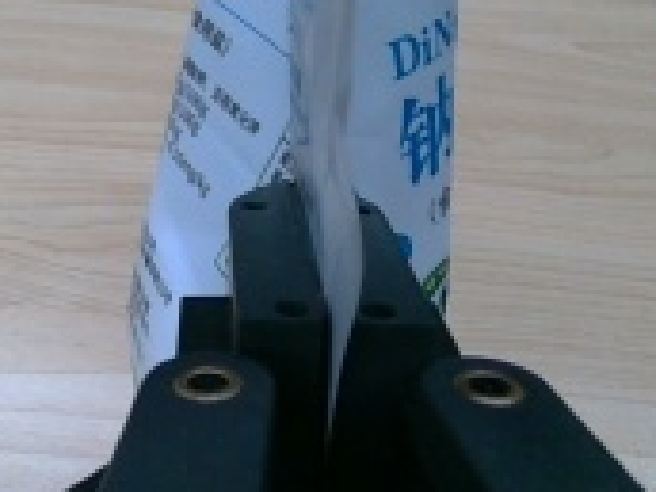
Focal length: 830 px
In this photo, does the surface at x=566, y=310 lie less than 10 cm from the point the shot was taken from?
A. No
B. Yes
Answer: A
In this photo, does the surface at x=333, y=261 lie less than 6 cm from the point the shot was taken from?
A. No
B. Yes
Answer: A
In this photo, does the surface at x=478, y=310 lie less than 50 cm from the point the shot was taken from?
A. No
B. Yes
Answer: B
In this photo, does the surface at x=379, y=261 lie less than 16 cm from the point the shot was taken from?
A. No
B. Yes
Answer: B
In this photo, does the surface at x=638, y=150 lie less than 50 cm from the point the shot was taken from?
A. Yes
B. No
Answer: A
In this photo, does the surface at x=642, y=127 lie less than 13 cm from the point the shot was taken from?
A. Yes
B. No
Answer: B
